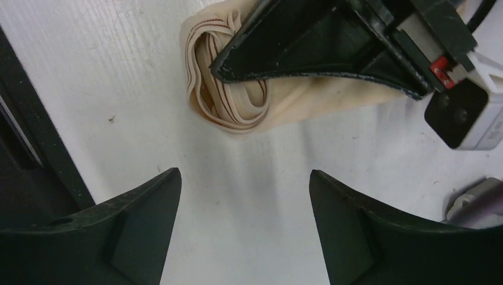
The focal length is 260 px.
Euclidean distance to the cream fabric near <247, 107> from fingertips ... 4 cm
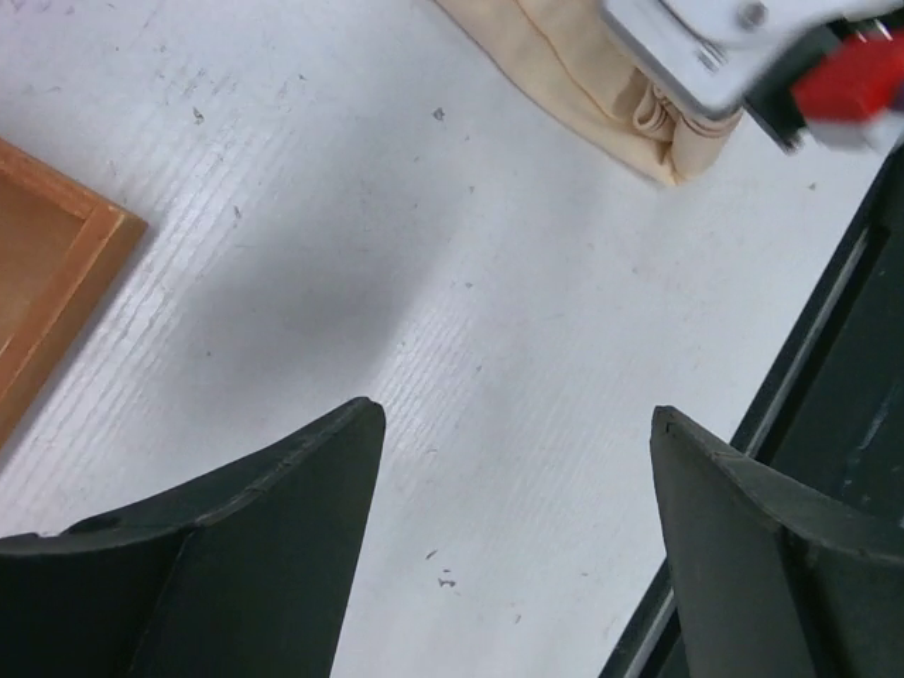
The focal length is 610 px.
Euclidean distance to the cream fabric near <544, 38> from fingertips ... 18 cm
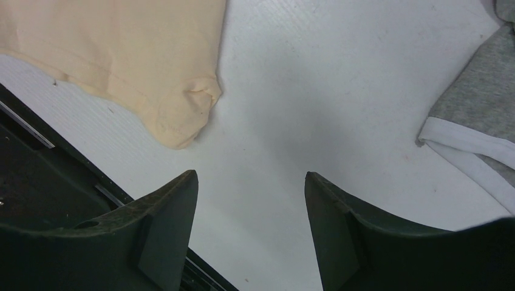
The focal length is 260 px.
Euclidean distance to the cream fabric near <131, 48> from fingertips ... 15 cm
